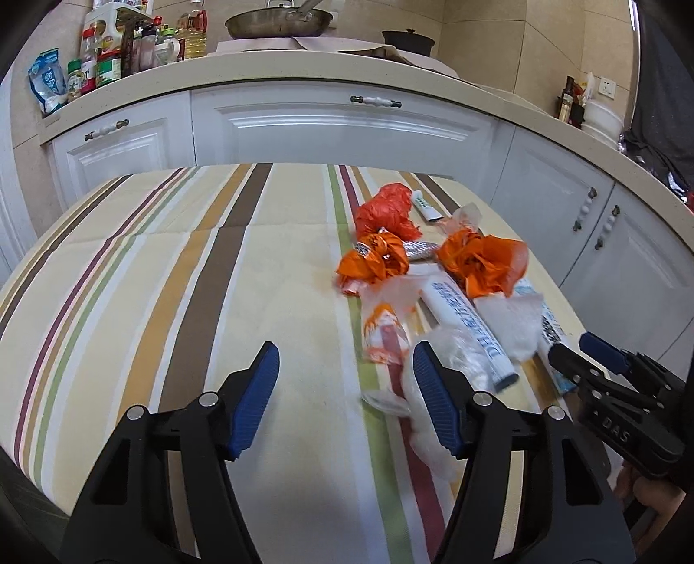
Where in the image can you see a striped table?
(152, 277)

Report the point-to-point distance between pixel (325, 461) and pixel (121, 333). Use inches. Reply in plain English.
roughly 6.9 inches

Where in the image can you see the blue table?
I can't answer that: there isn't a blue table in the photo.

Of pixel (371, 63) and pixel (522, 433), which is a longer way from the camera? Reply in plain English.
Pixel (371, 63) is further away.

